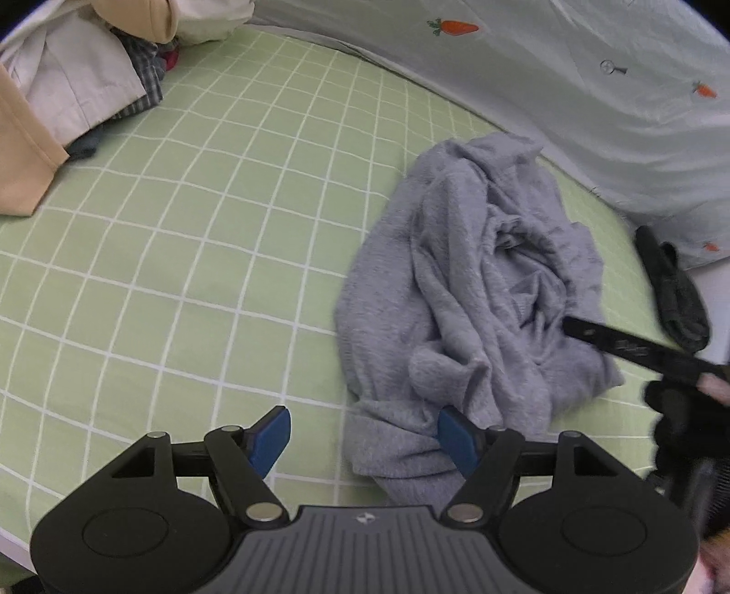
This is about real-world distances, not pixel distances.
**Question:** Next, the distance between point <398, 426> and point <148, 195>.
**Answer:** Approx. 231 mm

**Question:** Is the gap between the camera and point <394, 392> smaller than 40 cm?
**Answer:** Yep

